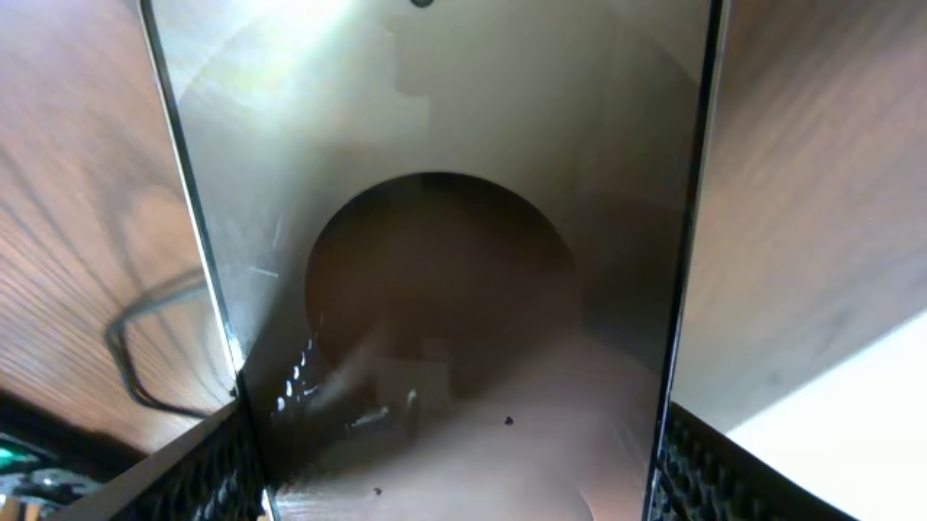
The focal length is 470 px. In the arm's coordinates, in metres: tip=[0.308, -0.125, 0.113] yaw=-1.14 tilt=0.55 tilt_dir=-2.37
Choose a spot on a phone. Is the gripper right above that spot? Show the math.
Phone: pixel (439, 149)
Spot straight below the gripper: (460, 427)
Error right in the image ≈ 0.002 m
Error up in the image ≈ 0.050 m
Image right, in the arm's axes = (cos(yaw), sin(yaw)) = (cos(-1.14), sin(-1.14)) = (0.418, -0.909)
Image up, in the arm's axes = (-sin(yaw), cos(yaw)) = (0.909, 0.418)
Move = error right × image right + error up × image up = 0.002 × (0.418, -0.909) + 0.050 × (0.909, 0.418) = (0.046, 0.019) m
Target = tip + move = (0.308, -0.125) + (0.046, 0.019) = (0.354, -0.106) m
Length of the move = √(0.046² + 0.019²) = 0.050 m
Lined up (within 0.02 m)? 0.050 ≥ 0.02, so no
